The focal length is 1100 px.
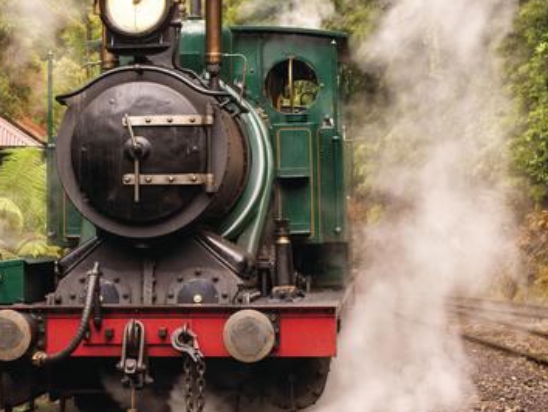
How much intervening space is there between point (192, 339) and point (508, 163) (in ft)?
40.1

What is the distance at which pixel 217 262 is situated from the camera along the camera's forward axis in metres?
6.00

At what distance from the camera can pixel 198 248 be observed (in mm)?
6057

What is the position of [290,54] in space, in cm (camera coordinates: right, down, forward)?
(11, -97, 710)

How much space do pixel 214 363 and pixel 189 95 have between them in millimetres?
1467

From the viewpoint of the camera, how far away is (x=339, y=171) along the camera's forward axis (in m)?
7.01

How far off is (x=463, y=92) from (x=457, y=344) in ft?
27.7

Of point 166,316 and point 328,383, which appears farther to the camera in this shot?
point 328,383

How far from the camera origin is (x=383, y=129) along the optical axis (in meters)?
21.6

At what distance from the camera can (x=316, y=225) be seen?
680 centimetres

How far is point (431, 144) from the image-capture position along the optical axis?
785 inches

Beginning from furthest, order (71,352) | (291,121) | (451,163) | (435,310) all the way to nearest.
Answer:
1. (451,163)
2. (435,310)
3. (291,121)
4. (71,352)

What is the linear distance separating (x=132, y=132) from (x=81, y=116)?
38 cm

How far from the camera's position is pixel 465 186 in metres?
18.6

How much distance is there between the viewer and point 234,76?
22.8 ft

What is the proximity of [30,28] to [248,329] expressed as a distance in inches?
713

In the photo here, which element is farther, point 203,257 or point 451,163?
point 451,163

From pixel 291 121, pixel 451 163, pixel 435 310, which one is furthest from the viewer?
pixel 451 163

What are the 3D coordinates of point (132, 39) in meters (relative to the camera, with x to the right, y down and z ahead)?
(-0.78, -0.92, 6.01)

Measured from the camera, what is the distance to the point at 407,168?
20.7m

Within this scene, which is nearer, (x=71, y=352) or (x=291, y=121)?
(x=71, y=352)

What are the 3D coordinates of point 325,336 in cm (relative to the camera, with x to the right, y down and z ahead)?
(25, 65, 557)

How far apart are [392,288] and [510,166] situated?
264cm
